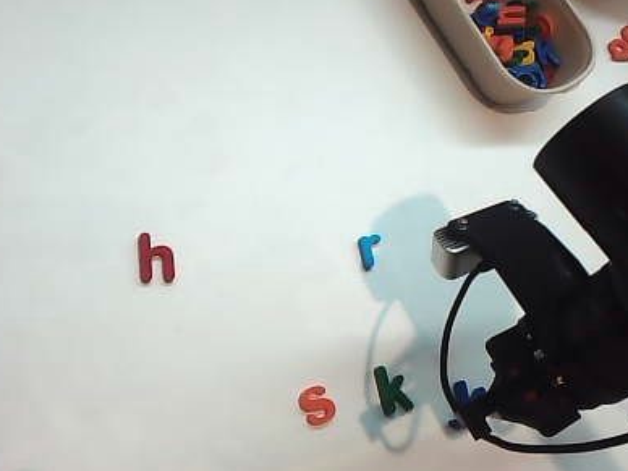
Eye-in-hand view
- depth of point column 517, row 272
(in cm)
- The distance between the lens and point column 517, row 272 is 39.0 cm.
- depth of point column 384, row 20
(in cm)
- The distance between the lens and point column 384, row 20 is 60.4 cm.
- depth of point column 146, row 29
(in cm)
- The distance between the lens and point column 146, row 29 is 52.6 cm.
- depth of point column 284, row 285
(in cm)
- The distance between the lens and point column 284, row 285 is 48.9 cm.
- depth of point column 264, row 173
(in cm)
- The distance between the lens and point column 264, row 173 is 51.5 cm.
